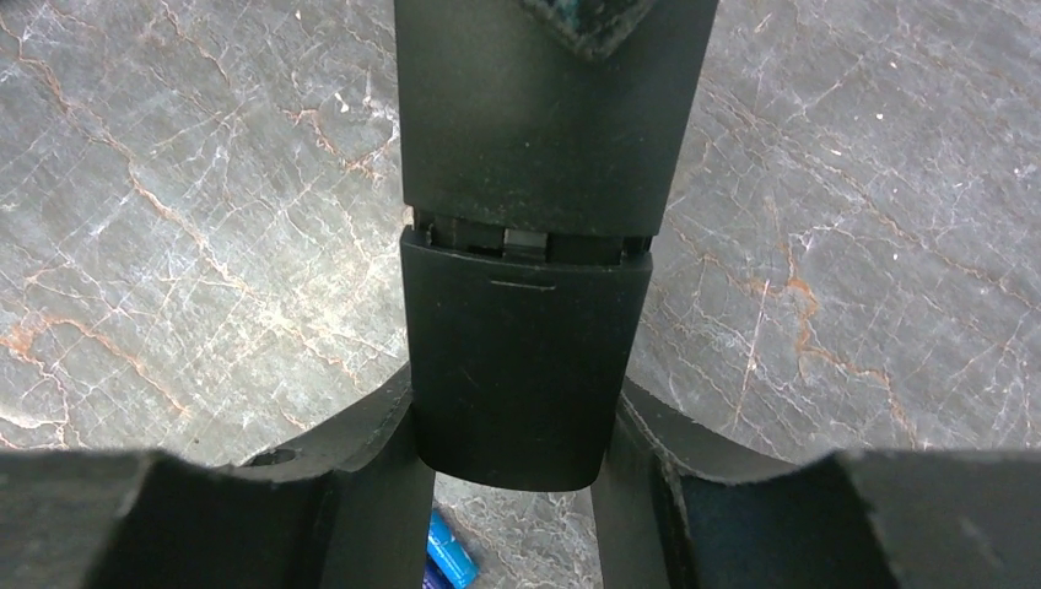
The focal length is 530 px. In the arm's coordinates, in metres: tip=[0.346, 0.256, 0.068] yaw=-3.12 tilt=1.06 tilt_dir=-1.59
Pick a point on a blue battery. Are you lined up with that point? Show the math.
Blue battery: pixel (453, 558)
Where the gripper would land, going straight down: (512, 355)
Gap right in the image ≈ -0.017 m
Gap up in the image ≈ -0.070 m
Image right, in the arm's axes = (cos(yaw), sin(yaw)) = (cos(-3.12), sin(-3.12)) = (-1.000, -0.022)
Image up, in the arm's axes = (-sin(yaw), cos(yaw)) = (0.022, -1.000)
Move = gap right × image right + gap up × image up = -0.017 × (-1.000, -0.022) + (-0.070) × (0.022, -1.000) = (0.015, 0.070) m
Goal = tip + move = (0.346, 0.256) + (0.015, 0.070) = (0.361, 0.326) m
Length of the move = √(0.015² + 0.070²) = 0.072 m
Lined up (within 0.02 m)? 0.072 ≥ 0.02, so no
